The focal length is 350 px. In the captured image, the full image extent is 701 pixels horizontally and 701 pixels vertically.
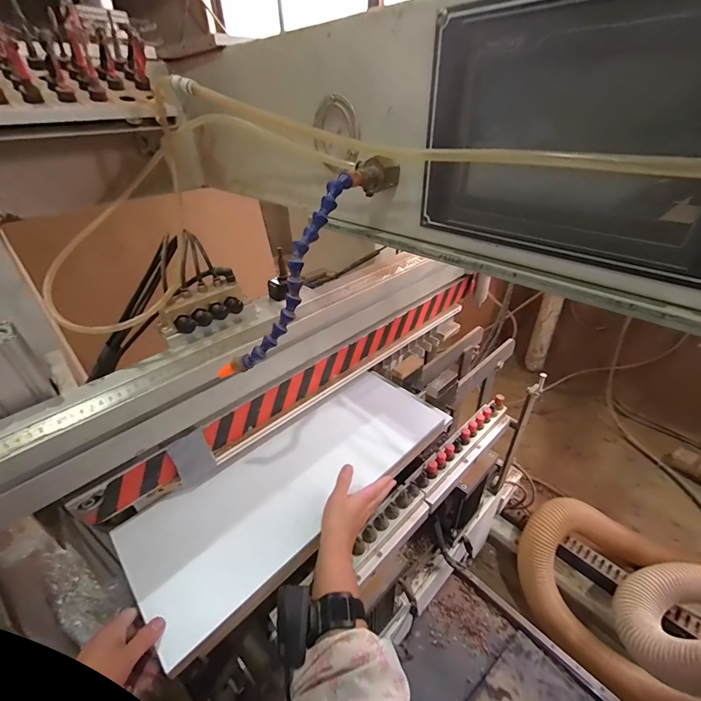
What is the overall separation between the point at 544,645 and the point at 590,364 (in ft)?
4.88

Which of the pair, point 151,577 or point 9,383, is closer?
point 9,383

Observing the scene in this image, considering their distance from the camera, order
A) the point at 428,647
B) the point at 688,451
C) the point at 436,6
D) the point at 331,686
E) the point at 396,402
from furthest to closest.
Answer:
the point at 688,451
the point at 428,647
the point at 396,402
the point at 331,686
the point at 436,6

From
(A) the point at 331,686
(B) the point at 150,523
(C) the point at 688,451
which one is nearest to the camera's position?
(A) the point at 331,686

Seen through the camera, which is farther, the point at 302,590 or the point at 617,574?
the point at 617,574

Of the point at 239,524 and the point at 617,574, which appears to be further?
the point at 617,574

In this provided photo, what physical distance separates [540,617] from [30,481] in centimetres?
141.7

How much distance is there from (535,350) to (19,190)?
2.28m

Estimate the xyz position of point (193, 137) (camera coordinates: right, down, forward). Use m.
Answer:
(-0.284, -0.385, 0.641)

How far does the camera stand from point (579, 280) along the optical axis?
298 millimetres

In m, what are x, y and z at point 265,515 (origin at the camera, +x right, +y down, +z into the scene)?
(-0.126, 0.245, 0.526)

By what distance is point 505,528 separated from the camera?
4.426ft

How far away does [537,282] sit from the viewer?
309mm

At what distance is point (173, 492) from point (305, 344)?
0.31 metres

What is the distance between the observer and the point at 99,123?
46.7 centimetres

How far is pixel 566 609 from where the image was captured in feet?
3.95

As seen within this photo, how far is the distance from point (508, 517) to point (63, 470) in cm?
141.2

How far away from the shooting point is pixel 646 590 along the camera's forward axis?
1.01m

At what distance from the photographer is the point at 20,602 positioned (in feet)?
3.17

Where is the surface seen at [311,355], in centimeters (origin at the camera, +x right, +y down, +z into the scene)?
(-6.9, 0.8, 62.9)

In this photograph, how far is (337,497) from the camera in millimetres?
508

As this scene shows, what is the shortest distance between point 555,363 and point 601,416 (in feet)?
1.19

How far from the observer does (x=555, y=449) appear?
1.82 metres
